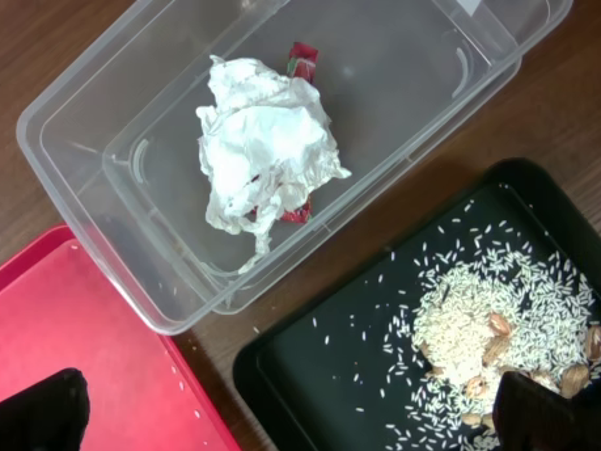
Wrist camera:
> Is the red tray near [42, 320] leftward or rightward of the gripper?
left
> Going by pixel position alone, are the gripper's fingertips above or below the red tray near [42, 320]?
below
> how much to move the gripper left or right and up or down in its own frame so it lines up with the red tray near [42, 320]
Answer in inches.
9.0 in to the left; 6.3 in down
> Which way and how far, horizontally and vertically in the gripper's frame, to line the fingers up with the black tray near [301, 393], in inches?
0.3 in to the right; 7.6 in down
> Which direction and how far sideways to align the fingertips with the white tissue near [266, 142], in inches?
0.8 in to the left
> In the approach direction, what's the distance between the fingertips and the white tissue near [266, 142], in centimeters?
24.1 cm
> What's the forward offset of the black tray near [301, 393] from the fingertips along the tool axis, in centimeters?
19.2 cm
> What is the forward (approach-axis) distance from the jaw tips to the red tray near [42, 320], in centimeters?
24.6 cm
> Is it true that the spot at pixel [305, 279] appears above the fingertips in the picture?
yes
